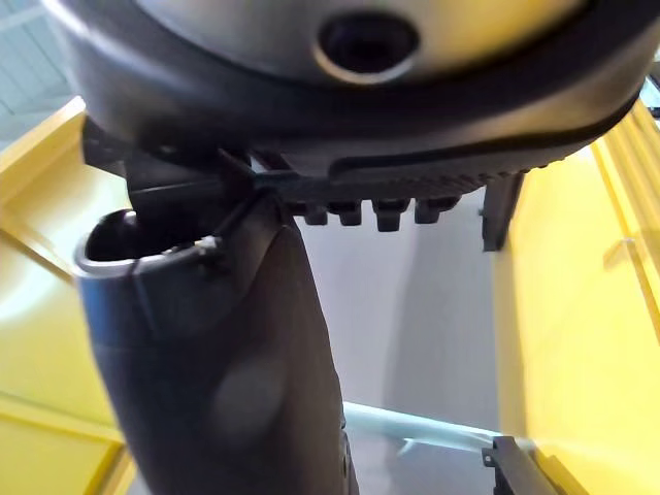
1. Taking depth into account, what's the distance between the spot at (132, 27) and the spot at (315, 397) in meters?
0.078 meters.
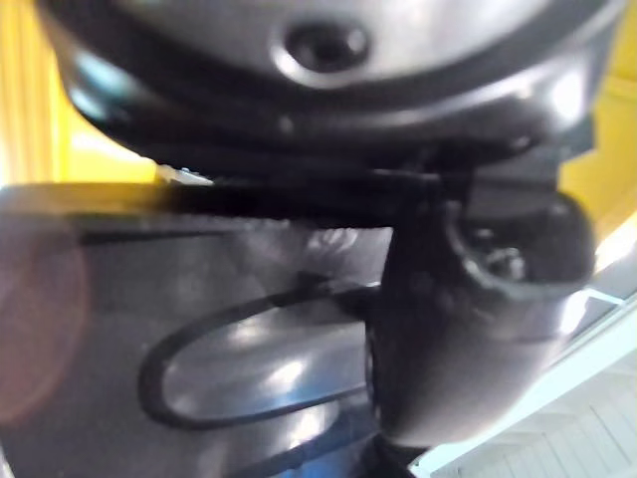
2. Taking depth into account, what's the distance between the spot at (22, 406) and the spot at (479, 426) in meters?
0.101 meters.
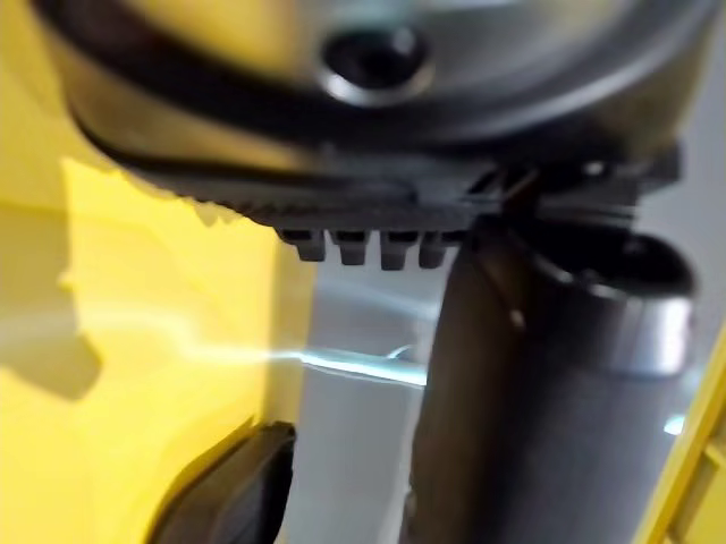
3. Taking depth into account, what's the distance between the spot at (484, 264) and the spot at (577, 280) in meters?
0.013 meters.
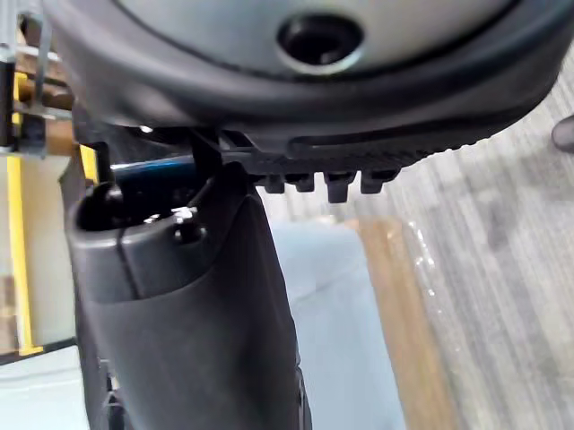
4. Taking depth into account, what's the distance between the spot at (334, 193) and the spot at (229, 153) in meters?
0.063 meters.
